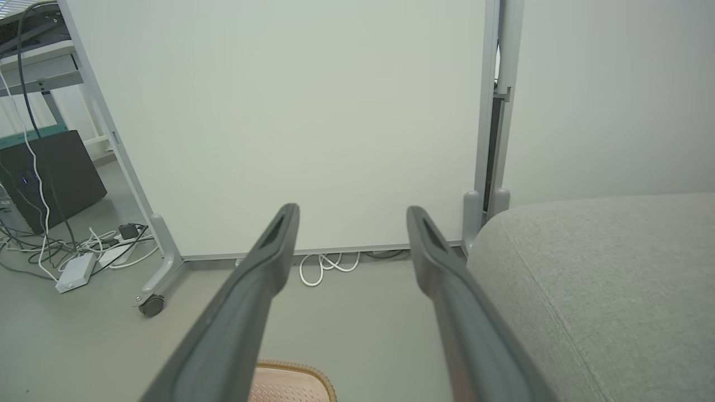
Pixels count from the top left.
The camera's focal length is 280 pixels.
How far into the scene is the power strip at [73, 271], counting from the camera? The depth is 98.5 centimetres.
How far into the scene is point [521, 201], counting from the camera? The depth is 74.8 centimetres.
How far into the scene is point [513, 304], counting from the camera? The depth is 32.7 centimetres.
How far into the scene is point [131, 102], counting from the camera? The depth is 69.3 centimetres.
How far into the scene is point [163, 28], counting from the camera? The depth is 61.2 centimetres.
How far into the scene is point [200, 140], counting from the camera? The depth is 72.9 centimetres.
